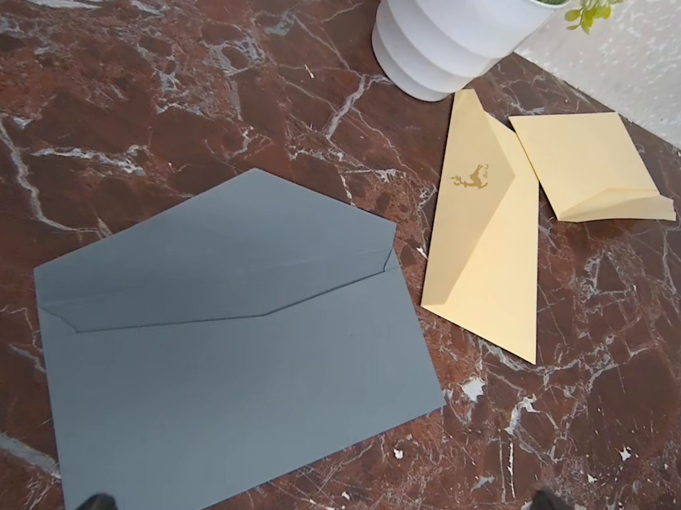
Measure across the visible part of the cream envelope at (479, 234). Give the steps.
Physical size ≈ 19.0 cm
Endpoints: (478, 335), (482, 109)
Size in pixels = √((482 − 478)² + (335 − 109)²) = 226 px
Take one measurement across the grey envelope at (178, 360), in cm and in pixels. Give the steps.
Physical size ≈ 21.8 cm
Endpoints: (53, 414), (399, 266)
Size in pixels = √((399 − 53)² + (414 − 266)²) = 376 px
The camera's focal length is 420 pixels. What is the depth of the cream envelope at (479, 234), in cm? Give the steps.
Distance = focal length × physical size ÷ size in pixels = 420 × 19.0 ÷ 226 = 35.3 cm
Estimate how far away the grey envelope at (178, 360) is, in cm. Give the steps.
Distance = focal length × physical size ÷ size in pixels = 420 × 21.8 ÷ 376 = 24.4 cm
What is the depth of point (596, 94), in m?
0.561
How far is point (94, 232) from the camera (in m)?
0.228
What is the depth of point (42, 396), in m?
0.195
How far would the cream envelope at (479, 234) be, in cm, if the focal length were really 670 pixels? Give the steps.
Distance = focal length × physical size ÷ size in pixels = 670 × 19.0 ÷ 226 = 56.3 cm
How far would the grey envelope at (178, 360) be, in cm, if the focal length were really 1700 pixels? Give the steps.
Distance = focal length × physical size ÷ size in pixels = 1700 × 21.8 ÷ 376 = 98.6 cm
